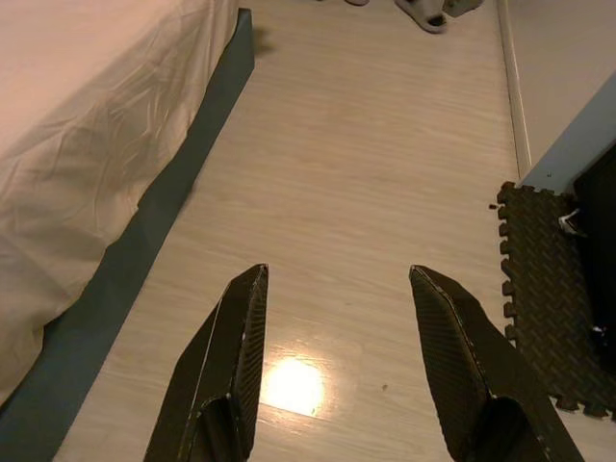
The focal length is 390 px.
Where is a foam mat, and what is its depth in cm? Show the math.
Position in the image: (545, 290)
Opposite edges: (518, 188), (578, 402)
Span in the image = sqrt((578 - 518)^2 + (402 - 188)^2) = 222 px
Real span ≈ 51.3 cm
Depth = focal length * real span / span in the image = 390 * 51.3 / 222 = 90.1 cm
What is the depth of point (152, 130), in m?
0.739
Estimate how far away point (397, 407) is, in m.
0.752
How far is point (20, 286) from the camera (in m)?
0.527
